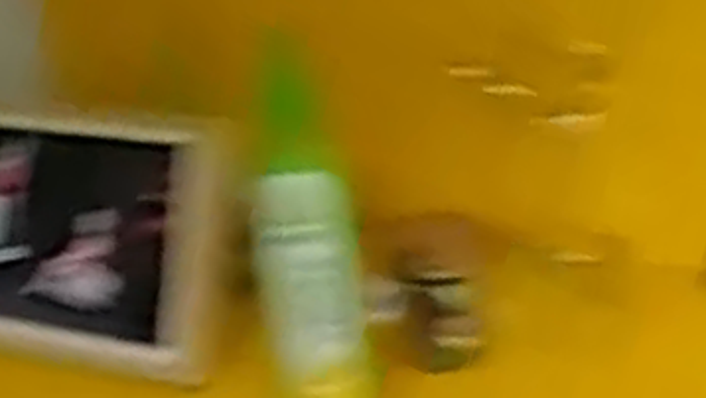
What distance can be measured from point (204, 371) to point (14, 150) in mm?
186

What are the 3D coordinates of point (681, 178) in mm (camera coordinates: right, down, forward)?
(170, -11, 732)

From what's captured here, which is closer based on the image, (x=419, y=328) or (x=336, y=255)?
(x=336, y=255)

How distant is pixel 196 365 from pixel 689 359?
10.84 inches

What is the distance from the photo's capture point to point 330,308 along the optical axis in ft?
2.072

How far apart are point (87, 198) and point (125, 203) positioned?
2.8cm

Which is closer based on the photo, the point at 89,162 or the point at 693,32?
the point at 693,32

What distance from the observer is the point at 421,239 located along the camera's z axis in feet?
2.369

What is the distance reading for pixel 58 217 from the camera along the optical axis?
2.571ft

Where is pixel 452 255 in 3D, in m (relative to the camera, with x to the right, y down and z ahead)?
(0.052, 0.029, 0.731)

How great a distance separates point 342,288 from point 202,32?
14.6 cm

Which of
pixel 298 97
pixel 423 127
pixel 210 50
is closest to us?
pixel 298 97

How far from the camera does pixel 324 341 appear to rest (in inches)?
25.00

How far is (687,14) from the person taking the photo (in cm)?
68.7

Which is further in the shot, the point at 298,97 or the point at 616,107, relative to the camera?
the point at 616,107

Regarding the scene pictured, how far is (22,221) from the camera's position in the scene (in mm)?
795

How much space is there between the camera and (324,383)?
2.107 feet

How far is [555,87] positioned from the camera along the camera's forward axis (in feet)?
2.307

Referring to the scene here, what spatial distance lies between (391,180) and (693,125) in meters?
0.164

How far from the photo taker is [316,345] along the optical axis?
2.081ft

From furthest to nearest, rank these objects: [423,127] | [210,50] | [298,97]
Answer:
[423,127] > [210,50] > [298,97]

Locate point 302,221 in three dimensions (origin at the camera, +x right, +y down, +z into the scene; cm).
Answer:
(-2.2, 1.0, 61.4)
